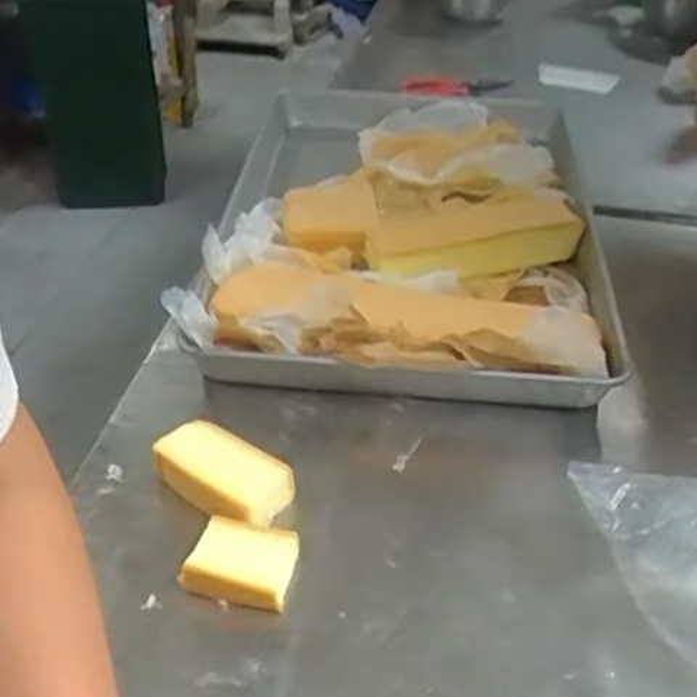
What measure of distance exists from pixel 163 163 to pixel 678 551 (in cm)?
249.0

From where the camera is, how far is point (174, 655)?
555mm

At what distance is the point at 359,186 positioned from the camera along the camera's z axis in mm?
985

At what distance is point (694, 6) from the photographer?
168.8cm

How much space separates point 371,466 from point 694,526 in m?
0.268

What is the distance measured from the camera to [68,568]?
362mm

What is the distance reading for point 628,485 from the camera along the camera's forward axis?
1.889 feet

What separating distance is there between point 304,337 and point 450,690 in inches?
13.22

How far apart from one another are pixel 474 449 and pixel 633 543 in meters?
0.197

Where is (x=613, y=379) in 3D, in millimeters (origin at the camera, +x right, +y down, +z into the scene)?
(227, 27, 734)

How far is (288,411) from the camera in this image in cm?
76.4

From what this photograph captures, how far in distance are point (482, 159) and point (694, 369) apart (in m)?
0.364

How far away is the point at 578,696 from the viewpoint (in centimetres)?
54.1

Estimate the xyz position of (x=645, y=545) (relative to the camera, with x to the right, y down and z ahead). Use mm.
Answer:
(196, 130, 563)

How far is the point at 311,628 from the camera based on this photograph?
0.581m

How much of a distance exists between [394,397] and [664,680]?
1.045ft

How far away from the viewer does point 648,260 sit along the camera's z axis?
102.1 cm

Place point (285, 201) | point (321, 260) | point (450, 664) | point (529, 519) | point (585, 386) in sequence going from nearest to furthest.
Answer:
1. point (450, 664)
2. point (529, 519)
3. point (585, 386)
4. point (321, 260)
5. point (285, 201)

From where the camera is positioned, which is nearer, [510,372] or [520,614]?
[520,614]

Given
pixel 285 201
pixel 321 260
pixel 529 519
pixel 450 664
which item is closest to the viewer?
pixel 450 664

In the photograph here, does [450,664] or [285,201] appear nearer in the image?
[450,664]

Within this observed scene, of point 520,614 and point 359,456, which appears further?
point 359,456

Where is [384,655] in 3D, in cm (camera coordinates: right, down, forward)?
(2.3, 20.3, 56.1)
